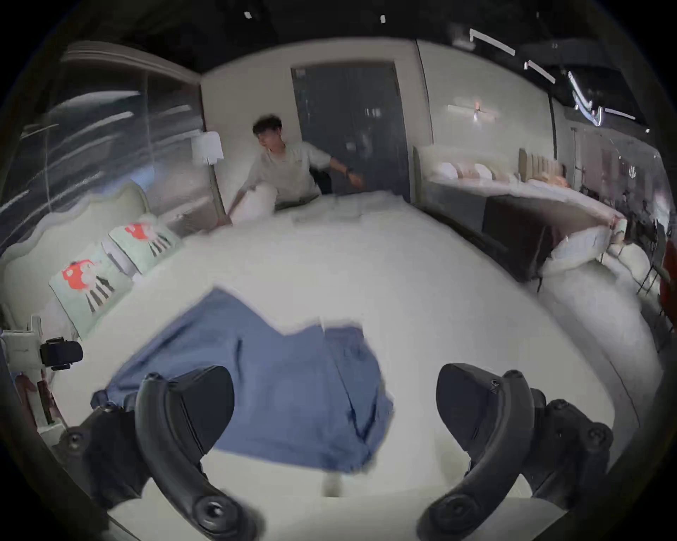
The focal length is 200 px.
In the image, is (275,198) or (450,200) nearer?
(275,198)

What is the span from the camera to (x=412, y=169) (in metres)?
2.569

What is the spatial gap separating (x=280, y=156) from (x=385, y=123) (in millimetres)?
1836

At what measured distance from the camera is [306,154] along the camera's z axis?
4.460ft

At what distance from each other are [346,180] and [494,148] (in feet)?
8.860

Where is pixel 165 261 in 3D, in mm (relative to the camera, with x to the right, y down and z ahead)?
(-979, -58, 862)

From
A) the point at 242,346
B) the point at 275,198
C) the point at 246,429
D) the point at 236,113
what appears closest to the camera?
the point at 246,429

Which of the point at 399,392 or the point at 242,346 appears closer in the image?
the point at 399,392

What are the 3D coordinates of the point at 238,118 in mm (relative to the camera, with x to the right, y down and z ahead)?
(-1374, -2111, 1997)

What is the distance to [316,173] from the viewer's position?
160.3 cm

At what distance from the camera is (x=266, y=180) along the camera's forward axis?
1397 millimetres

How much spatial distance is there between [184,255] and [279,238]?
0.586 metres

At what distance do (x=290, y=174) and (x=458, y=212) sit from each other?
5.368 ft

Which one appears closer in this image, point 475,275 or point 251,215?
point 475,275

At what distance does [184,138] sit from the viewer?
161.8 cm

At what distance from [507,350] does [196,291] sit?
75.9 cm

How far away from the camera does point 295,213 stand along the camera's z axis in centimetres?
113.7

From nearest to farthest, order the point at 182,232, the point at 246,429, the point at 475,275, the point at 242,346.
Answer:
1. the point at 246,429
2. the point at 242,346
3. the point at 475,275
4. the point at 182,232

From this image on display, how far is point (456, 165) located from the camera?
6.799 ft

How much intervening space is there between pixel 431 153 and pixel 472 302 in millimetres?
2741

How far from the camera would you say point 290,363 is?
26.9cm

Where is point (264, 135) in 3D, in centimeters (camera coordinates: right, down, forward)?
(-51.5, -95.2, 113.5)

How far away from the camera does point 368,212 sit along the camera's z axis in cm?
94.3
